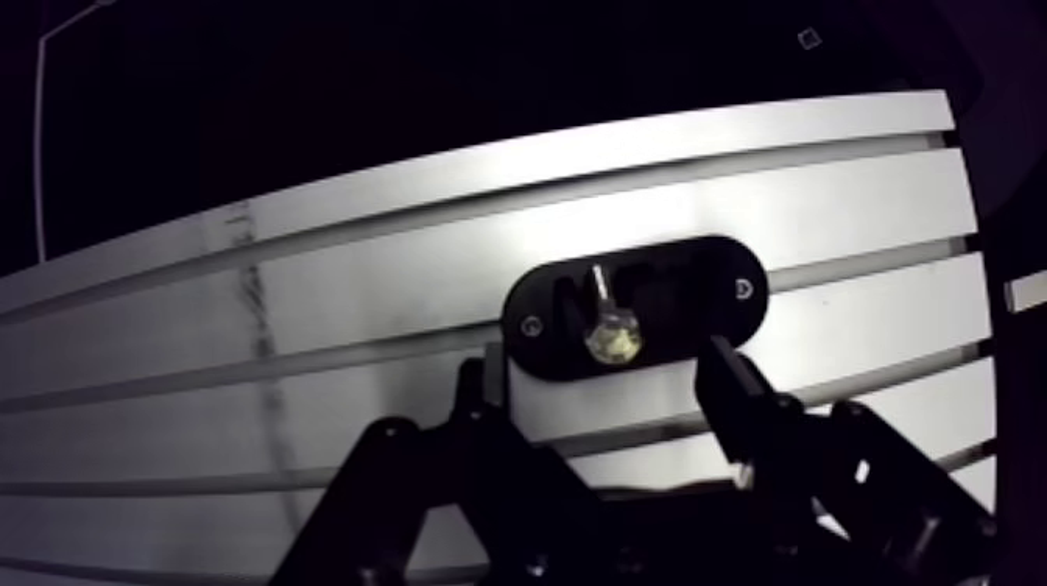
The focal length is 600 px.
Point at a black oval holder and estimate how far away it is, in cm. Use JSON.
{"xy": [687, 296], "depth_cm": 21.3}
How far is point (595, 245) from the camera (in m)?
0.230
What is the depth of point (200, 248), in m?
0.244
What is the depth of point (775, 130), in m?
0.224
